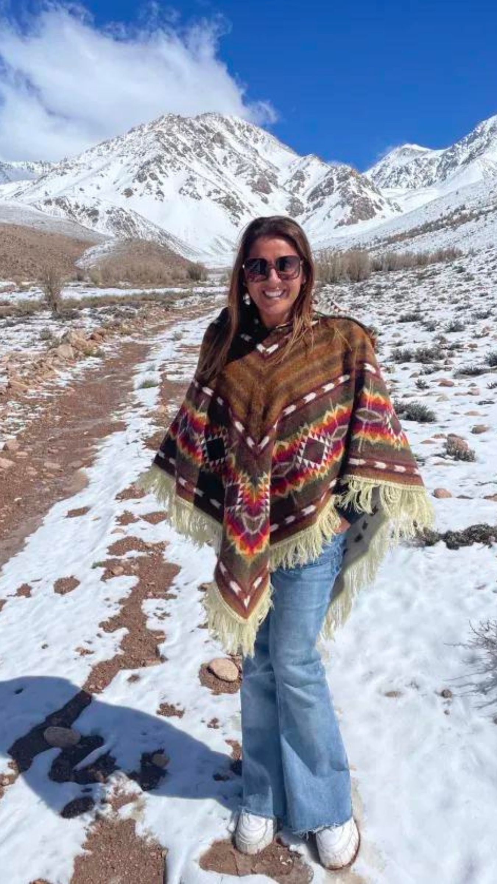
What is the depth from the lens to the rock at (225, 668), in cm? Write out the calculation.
Opposite edges: (208, 669), (239, 669)
True span across the view ≈ 17.3 cm
Span in the image = 239 - 208 = 31 px
Focal length ≈ 610 px
Depth = focal length · true span / span in the image = 610 · 17.3 / 31 = 340.4 cm
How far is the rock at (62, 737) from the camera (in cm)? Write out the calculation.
Opposite edges: (43, 734), (80, 740)
True span across the view ≈ 18.3 cm
Span in the image = √((80 - 43)² + (740 - 734)²) = 37 px
Depth = focal length · true span / span in the image = 610 · 18.3 / 37 = 301.7 cm
